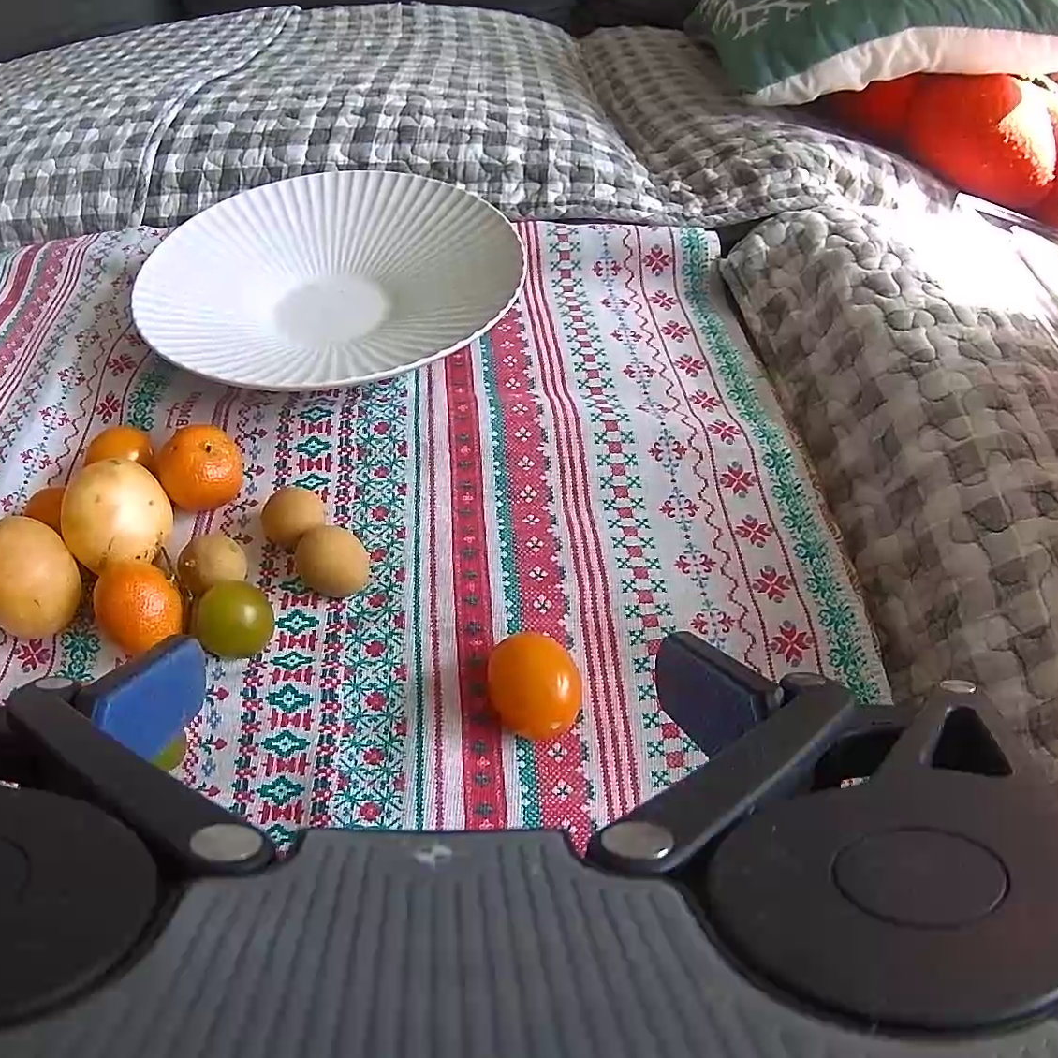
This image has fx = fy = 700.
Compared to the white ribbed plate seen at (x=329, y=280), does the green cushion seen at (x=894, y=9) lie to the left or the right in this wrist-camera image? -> right
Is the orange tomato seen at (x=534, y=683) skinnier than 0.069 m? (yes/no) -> yes
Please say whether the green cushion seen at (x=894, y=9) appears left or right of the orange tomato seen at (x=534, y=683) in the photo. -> right
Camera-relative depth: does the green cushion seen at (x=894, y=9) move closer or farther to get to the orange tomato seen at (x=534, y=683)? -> closer
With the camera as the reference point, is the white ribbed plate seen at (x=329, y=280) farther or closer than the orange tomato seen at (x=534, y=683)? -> farther
